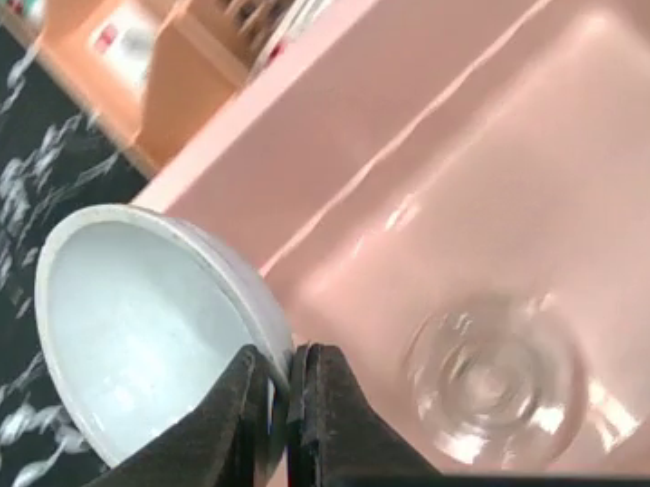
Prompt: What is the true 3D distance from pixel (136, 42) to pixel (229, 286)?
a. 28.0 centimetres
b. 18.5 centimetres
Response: a. 28.0 centimetres

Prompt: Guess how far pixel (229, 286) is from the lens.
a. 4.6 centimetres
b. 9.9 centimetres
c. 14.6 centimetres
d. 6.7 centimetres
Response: c. 14.6 centimetres

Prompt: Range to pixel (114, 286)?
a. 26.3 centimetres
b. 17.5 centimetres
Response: b. 17.5 centimetres

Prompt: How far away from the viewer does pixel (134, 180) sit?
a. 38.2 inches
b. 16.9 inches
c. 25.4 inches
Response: b. 16.9 inches

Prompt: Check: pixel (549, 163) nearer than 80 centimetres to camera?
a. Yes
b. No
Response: a. Yes

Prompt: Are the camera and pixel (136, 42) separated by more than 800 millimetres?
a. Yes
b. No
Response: b. No

